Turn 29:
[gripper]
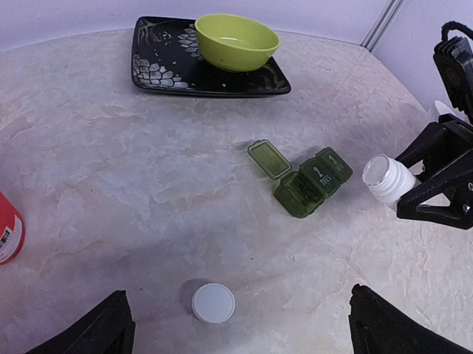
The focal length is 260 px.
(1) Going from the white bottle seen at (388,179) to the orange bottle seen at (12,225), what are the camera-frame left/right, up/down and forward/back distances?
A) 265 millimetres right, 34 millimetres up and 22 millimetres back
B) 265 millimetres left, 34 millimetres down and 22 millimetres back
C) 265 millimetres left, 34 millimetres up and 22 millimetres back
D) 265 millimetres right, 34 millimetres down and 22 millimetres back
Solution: B
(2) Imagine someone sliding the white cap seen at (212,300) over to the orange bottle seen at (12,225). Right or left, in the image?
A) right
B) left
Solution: B
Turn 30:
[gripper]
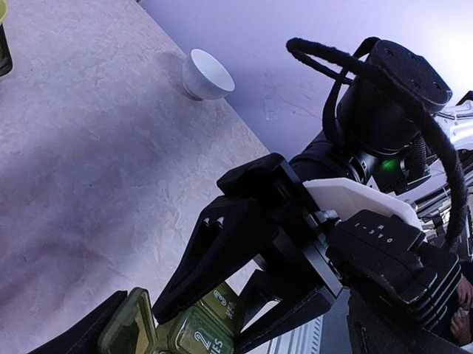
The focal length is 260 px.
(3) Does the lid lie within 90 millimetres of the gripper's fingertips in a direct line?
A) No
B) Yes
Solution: B
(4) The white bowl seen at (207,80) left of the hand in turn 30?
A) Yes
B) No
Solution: A
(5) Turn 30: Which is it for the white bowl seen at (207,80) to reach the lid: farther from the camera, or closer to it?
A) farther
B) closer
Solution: B
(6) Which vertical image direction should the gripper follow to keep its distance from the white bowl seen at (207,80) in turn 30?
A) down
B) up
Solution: A
